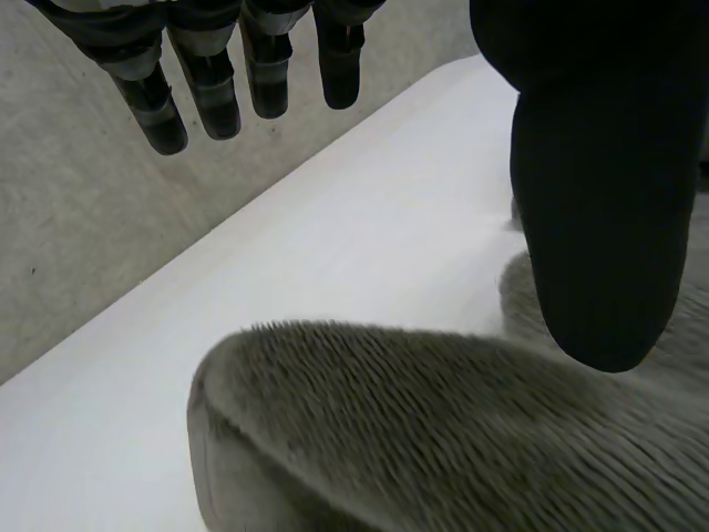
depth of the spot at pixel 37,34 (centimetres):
55.0
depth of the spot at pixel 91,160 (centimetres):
60.7
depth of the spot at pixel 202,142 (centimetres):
69.3
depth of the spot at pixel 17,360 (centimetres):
59.7
